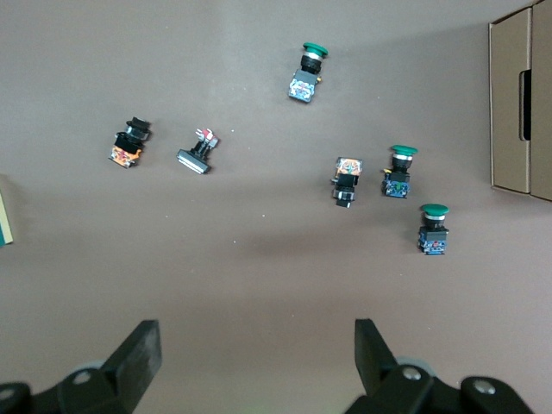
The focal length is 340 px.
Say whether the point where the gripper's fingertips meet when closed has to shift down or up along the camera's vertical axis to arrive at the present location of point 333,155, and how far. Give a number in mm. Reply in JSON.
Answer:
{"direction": "up", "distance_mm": 143}

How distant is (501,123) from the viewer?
48.3 cm

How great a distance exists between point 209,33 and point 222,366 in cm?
57.3

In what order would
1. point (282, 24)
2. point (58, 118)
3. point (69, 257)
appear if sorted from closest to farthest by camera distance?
point (282, 24)
point (58, 118)
point (69, 257)

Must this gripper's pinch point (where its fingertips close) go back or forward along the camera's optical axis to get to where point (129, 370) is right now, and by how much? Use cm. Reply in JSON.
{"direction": "back", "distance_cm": 4.4}

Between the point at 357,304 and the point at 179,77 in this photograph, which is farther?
the point at 357,304

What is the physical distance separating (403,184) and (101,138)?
483mm

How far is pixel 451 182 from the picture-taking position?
20.95 inches

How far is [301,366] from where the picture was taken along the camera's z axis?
0.619 metres

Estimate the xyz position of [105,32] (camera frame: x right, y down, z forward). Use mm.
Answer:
(-260, -265, 498)

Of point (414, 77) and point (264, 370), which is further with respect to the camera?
point (264, 370)

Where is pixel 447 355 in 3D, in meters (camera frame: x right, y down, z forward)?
(0.308, 0.269, 0.603)

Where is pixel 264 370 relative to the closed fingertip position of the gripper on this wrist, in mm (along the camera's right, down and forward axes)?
(-15, 245, 460)

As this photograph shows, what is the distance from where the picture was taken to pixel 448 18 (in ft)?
1.573

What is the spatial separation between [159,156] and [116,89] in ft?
0.396

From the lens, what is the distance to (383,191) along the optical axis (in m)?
0.538

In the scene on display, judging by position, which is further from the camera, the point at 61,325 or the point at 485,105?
the point at 61,325

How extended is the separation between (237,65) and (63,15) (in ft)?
0.885

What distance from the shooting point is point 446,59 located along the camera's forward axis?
492 mm

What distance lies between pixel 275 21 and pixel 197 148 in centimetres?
22.1

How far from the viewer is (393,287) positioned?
577mm

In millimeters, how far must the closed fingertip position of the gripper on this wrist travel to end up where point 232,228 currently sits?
404

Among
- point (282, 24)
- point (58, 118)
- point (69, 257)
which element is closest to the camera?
point (282, 24)

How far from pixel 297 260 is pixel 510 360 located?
1.417 ft

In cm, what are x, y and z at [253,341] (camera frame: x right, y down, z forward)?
(-4.6, 24.5, 61.0)

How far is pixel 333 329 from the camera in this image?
0.599 metres

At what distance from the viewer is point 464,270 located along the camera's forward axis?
0.565 metres
